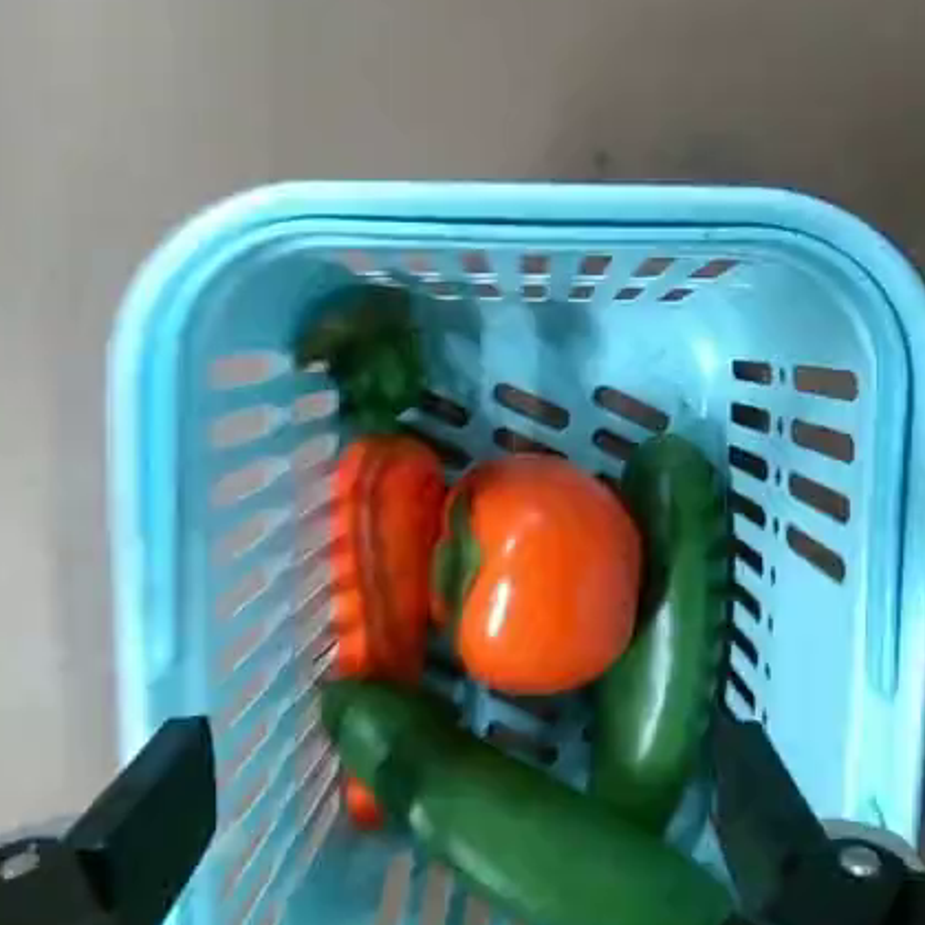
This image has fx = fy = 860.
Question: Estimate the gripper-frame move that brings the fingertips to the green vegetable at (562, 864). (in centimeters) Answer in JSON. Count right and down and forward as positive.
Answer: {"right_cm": 2.3, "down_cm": 10.7, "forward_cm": 12.0}

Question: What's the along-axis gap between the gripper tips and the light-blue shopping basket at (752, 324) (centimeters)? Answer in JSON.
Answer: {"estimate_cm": 14.7}

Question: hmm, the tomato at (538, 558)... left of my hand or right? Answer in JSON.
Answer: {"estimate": "right"}

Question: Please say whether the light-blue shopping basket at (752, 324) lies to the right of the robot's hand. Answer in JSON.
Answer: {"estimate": true}

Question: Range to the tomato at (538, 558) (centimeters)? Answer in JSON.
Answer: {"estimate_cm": 28.3}

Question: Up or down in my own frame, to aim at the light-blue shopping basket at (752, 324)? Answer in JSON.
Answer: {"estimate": "up"}

